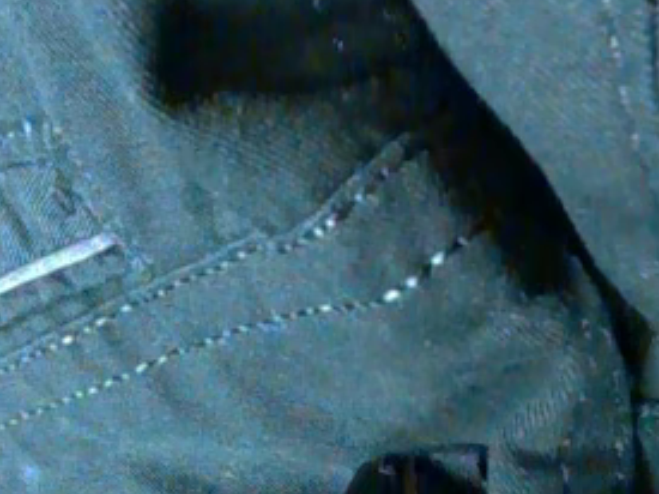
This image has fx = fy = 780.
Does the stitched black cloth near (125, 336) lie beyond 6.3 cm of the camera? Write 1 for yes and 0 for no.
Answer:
1
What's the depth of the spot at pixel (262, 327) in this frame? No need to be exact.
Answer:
~10 cm
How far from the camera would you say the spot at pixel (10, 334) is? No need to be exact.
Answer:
~13 cm
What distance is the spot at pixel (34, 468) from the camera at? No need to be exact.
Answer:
~13 cm
